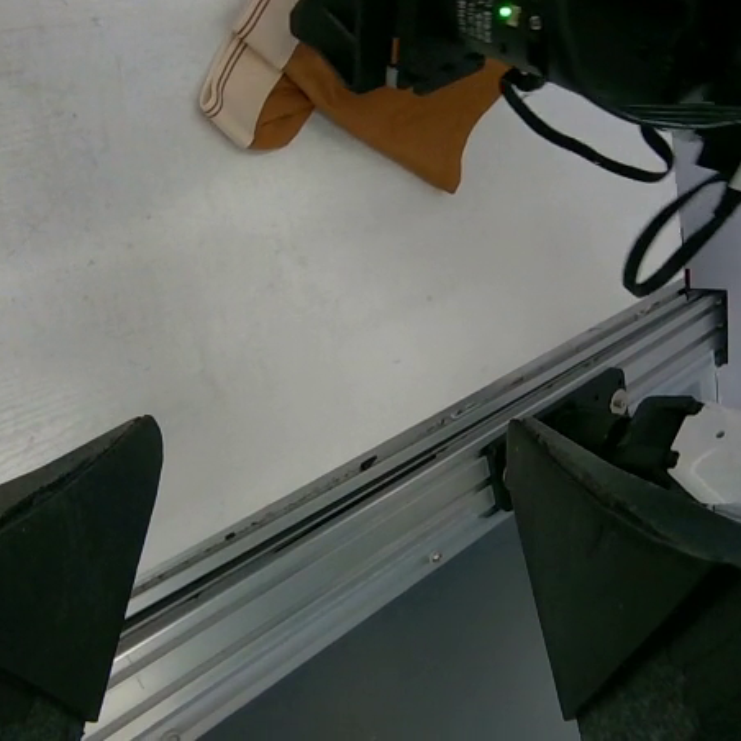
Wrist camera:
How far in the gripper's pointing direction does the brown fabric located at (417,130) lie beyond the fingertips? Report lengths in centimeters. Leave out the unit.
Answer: 34.9
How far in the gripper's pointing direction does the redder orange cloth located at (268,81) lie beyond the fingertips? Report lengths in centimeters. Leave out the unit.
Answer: 29.9
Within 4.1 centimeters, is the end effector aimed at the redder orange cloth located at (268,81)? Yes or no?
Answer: No
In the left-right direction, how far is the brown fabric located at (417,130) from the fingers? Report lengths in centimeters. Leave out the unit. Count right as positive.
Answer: +4.4
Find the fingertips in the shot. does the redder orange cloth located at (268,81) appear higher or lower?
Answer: Higher
